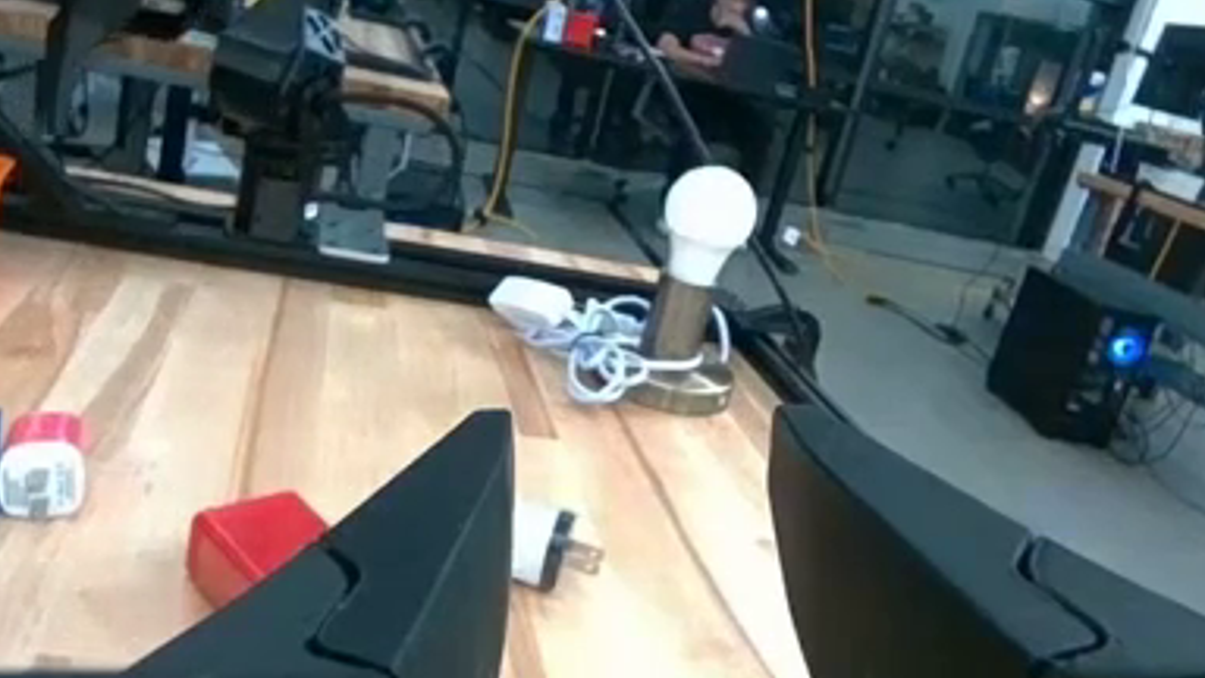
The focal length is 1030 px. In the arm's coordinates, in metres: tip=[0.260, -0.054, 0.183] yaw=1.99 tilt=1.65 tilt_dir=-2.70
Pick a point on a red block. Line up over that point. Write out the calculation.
Red block: pixel (249, 535)
Spot straight below the gripper: below the picture
Offset right in the picture: about -0.101 m
Offset up in the picture: about 0.244 m
Picture right, in the arm's axes = (cos(yaw), sin(yaw)) = (cos(1.99), sin(1.99)) = (-0.407, 0.913)
Picture up, in the arm's axes = (-sin(yaw), cos(yaw)) = (-0.913, -0.407)
Move = offset right * picture right + offset up * picture up = -0.101 * (-0.407, 0.913) + 0.244 * (-0.913, -0.407) = (-0.182, -0.192) m
New position = tip + move = (0.260, -0.054) + (-0.182, -0.192) = (0.078, -0.246) m
Distance to move = sqrt((-0.182)^2 + (-0.192)^2) = 0.265 m
Lined up before the move (within 0.02 m)? 0.265 >= 0.02, so no
